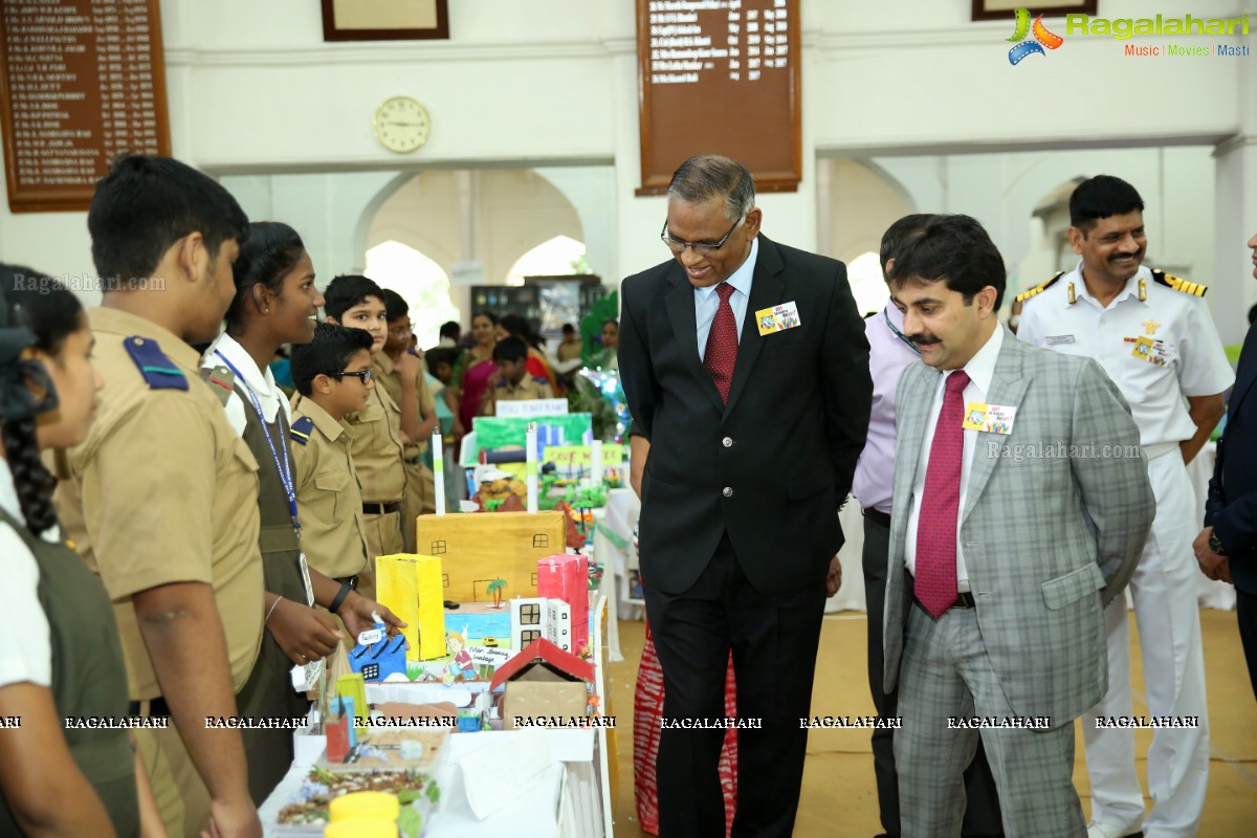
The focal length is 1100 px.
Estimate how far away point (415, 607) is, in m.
2.48
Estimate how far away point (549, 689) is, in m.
2.05
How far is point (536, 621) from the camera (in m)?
2.44
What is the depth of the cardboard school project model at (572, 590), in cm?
259.6
